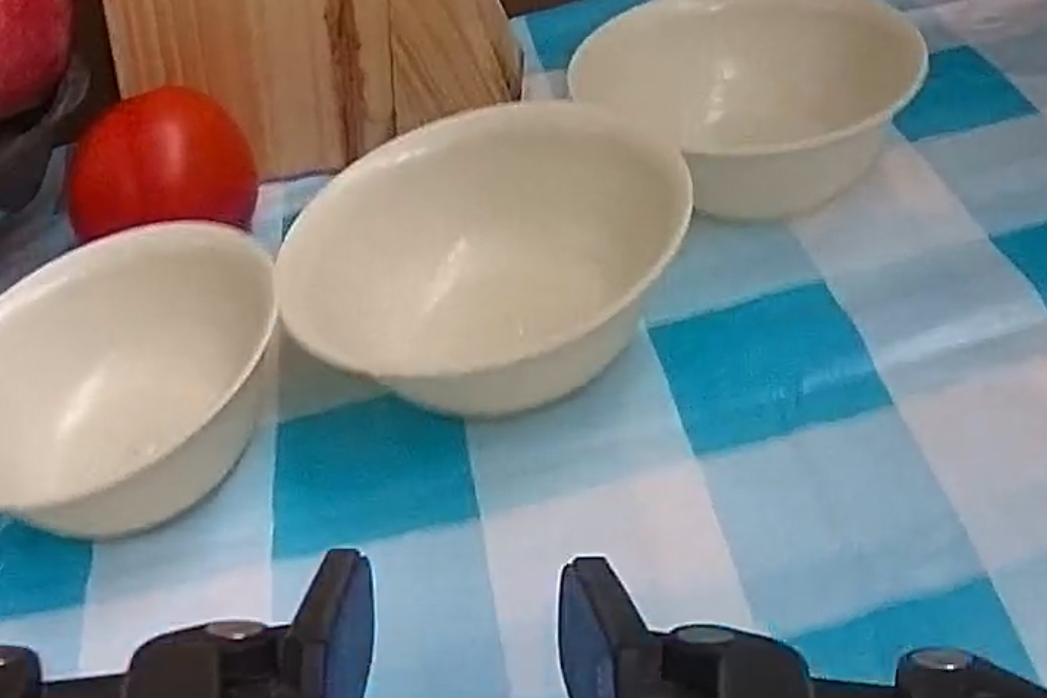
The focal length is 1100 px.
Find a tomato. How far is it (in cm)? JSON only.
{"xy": [169, 152], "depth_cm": 36.2}
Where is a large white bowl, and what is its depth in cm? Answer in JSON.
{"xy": [478, 265], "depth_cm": 33.8}
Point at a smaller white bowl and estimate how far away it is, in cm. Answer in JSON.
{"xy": [95, 397], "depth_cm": 33.0}
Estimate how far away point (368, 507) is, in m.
0.285
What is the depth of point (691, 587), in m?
0.242
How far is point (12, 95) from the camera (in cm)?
34.5
